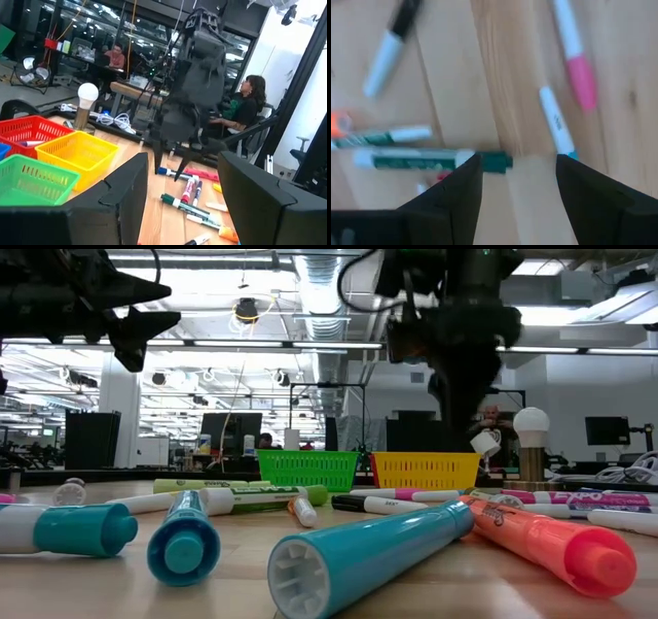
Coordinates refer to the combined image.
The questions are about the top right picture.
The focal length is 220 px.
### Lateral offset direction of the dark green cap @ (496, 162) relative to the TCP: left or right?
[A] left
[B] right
A

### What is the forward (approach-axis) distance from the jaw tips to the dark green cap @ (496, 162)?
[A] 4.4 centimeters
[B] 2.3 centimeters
A

